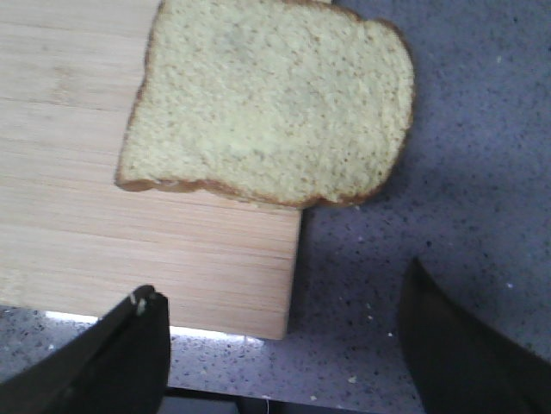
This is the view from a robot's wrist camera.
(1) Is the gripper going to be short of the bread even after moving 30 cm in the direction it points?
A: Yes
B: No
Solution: B
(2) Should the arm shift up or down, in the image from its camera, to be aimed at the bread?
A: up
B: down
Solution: A
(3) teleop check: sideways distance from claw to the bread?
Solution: Left: 0.4 cm
